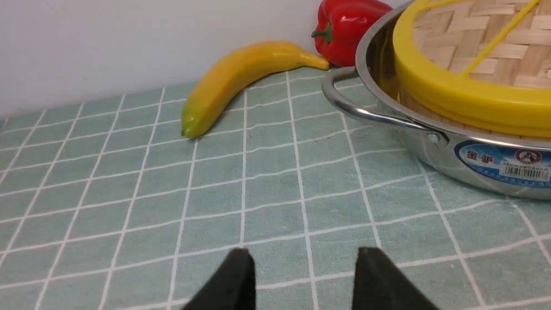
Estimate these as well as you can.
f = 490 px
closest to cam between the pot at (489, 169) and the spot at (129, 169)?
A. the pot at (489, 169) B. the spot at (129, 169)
A
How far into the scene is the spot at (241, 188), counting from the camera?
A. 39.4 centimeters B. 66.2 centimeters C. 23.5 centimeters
A
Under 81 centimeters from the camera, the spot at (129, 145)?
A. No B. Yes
B
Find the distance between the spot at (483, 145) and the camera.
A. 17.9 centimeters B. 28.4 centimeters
B
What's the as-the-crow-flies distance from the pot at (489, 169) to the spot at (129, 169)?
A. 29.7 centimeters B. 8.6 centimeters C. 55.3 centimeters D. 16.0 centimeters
A
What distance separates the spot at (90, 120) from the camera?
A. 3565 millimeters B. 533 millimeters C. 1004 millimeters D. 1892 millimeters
B
